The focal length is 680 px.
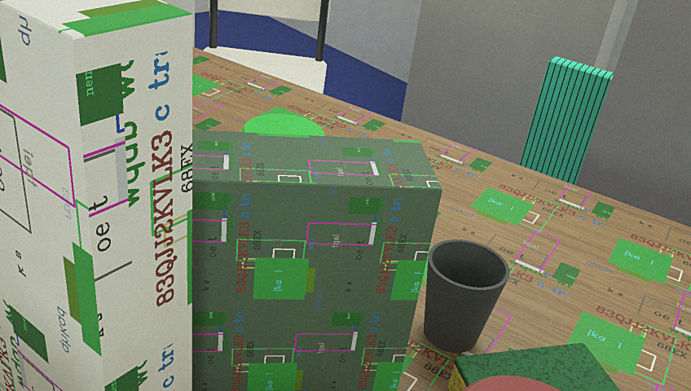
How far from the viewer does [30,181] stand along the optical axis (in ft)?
1.057

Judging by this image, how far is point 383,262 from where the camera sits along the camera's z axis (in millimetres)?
421

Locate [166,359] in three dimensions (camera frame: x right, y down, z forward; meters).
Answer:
(-0.101, 0.093, 0.388)

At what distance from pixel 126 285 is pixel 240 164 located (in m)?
0.097

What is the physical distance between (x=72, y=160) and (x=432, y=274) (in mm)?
319

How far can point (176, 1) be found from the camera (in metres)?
1.661

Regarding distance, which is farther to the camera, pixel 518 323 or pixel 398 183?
pixel 518 323

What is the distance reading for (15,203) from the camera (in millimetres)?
341

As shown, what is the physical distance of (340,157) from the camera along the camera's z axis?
0.415 meters

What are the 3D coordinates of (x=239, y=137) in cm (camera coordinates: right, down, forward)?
(-6.5, -3.6, 42.2)

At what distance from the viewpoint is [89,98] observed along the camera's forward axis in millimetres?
274

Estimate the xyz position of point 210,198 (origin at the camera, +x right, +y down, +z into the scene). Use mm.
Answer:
(-75, 2, 381)

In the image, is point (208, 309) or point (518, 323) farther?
point (518, 323)

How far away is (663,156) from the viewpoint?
1077 millimetres

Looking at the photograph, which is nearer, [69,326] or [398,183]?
[69,326]

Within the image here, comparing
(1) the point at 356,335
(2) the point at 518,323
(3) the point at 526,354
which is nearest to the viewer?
(1) the point at 356,335

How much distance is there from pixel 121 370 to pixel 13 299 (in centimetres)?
8.4

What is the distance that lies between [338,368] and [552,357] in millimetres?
177

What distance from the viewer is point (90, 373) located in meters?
0.360

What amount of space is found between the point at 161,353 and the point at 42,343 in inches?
2.70

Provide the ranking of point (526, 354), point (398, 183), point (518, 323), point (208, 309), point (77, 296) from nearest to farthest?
point (77, 296) → point (398, 183) → point (208, 309) → point (526, 354) → point (518, 323)

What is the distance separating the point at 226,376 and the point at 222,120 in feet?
1.597

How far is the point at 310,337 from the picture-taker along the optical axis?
0.447 m
